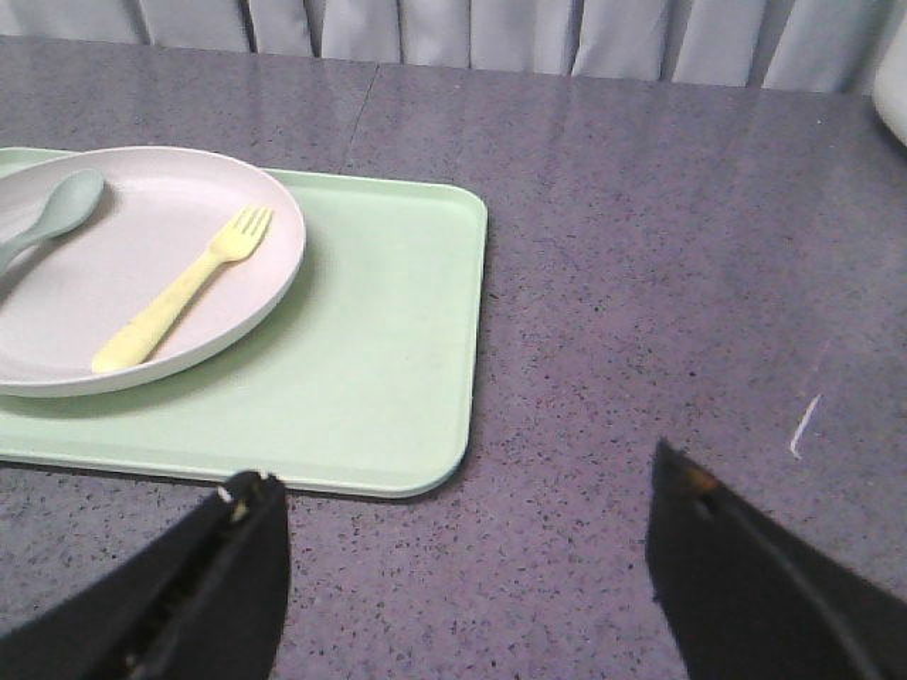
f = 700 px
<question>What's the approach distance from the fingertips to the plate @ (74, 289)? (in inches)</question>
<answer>I'd say 11.7 inches.</answer>
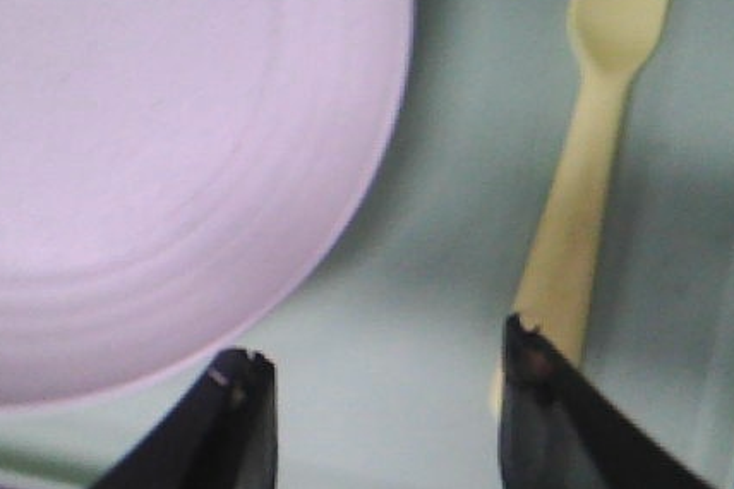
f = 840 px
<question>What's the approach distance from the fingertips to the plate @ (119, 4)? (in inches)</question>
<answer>I'd say 5.6 inches.</answer>
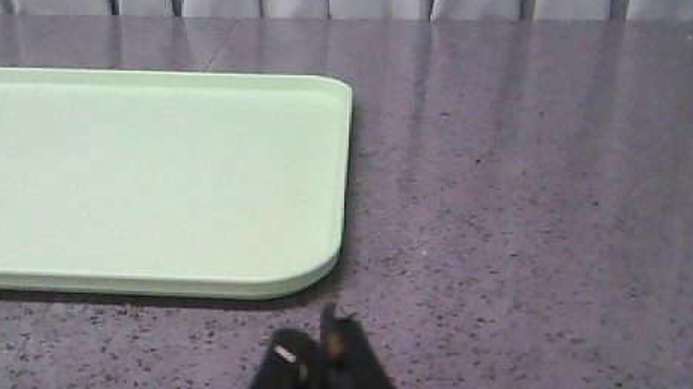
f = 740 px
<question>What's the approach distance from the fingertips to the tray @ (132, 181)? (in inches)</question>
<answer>I'd say 10.3 inches.</answer>
